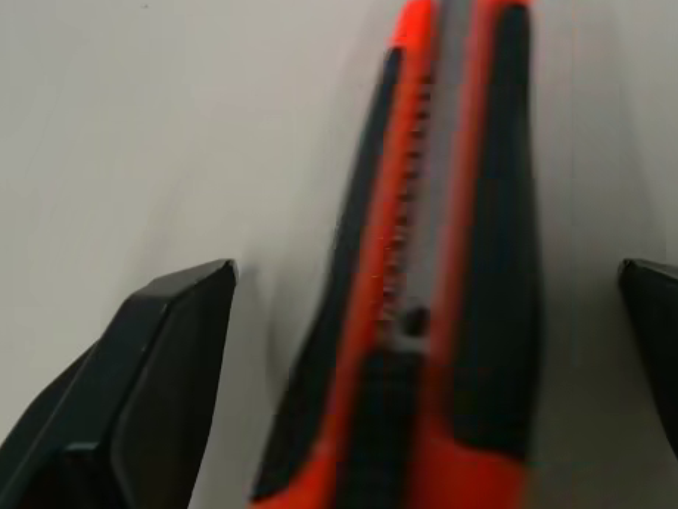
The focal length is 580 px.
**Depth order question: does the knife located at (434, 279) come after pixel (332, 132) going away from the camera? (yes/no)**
No.

